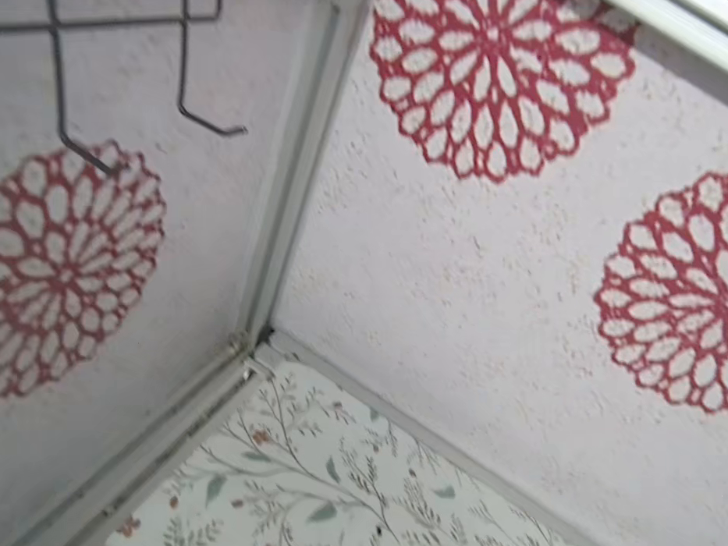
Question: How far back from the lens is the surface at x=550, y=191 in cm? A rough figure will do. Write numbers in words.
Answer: forty-five centimetres

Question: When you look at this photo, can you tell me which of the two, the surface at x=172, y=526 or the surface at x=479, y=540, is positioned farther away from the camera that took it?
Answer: the surface at x=479, y=540

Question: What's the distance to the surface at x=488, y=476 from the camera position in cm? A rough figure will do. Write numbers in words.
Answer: fifty-four centimetres

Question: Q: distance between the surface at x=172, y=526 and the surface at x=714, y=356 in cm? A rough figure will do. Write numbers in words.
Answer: forty-seven centimetres

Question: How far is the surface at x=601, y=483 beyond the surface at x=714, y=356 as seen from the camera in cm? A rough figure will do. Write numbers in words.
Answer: nine centimetres

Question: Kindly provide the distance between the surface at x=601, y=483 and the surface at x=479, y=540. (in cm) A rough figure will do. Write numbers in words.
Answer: fifteen centimetres

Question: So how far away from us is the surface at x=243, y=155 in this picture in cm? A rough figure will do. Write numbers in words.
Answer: forty-six centimetres

